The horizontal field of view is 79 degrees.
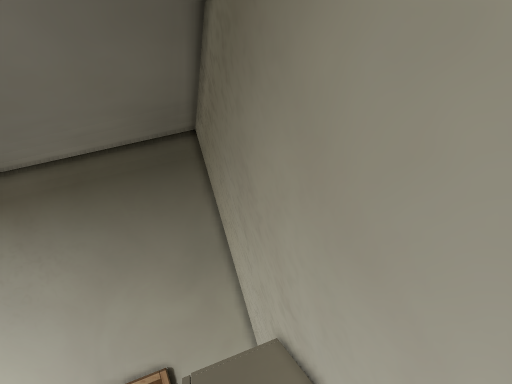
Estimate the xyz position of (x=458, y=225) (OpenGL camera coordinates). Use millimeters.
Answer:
(99, -16, -151)

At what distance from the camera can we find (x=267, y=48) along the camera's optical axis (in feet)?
1.04

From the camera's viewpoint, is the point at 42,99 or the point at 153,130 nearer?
the point at 42,99

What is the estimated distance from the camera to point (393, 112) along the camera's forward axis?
6.78 inches

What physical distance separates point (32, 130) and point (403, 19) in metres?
0.92

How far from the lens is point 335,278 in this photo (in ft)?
1.01

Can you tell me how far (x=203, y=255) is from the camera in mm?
1146

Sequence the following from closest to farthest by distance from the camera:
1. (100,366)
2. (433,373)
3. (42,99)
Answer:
(433,373)
(42,99)
(100,366)

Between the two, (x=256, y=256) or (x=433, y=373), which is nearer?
(x=433, y=373)

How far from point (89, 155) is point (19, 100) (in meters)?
0.47

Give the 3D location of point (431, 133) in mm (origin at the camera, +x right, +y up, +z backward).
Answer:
(86, 29, -152)

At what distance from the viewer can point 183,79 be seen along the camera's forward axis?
75.9cm

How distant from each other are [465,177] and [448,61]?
0.05m

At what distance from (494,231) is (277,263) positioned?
40.5 centimetres

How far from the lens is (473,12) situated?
0.12m

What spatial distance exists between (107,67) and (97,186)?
593mm

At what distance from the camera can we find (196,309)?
1.12m

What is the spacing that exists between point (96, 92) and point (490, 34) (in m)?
0.76

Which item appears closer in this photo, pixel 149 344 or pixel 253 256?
pixel 253 256

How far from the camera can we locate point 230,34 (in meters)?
0.42

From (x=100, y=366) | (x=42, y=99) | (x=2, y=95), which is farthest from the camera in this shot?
(x=100, y=366)

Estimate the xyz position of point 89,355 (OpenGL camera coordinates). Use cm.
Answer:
(-55.7, -54.7, -103.3)

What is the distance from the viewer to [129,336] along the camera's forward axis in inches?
41.94
